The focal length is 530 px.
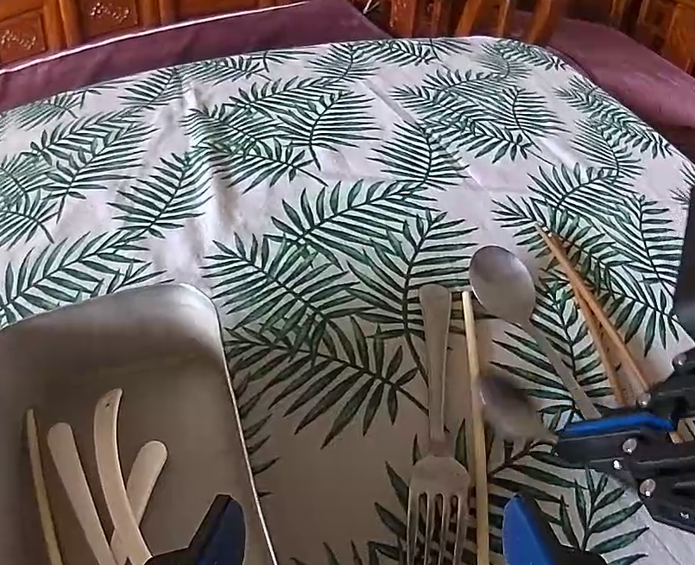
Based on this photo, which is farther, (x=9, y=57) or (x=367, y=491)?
(x=9, y=57)

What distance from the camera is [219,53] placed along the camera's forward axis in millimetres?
882

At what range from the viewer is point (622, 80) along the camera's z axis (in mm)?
882

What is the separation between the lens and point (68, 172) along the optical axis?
15.97 inches

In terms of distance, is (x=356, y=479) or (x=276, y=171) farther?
(x=276, y=171)

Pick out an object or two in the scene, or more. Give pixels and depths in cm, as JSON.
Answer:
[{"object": "thin pale stick", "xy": [45, 510], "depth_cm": 20.2}, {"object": "metal fork", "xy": [436, 422], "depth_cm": 25.5}, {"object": "tray", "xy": [99, 335], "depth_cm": 24.1}, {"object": "single pale chopstick", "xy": [477, 456], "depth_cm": 23.8}]

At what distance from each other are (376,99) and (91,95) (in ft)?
1.029

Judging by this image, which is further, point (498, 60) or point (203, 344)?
point (498, 60)

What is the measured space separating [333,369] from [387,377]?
0.028 meters

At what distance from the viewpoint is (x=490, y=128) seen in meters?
0.482

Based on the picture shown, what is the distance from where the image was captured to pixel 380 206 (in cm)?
37.9

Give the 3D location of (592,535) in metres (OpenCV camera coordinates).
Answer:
(0.117, 0.117, 0.212)

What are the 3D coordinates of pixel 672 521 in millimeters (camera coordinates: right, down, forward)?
(127, 88, 162)

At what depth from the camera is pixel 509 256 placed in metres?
0.323

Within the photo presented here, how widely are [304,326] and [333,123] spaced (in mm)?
237

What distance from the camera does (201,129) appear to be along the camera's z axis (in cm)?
44.8

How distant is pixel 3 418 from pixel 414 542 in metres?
0.203

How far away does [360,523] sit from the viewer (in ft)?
0.708
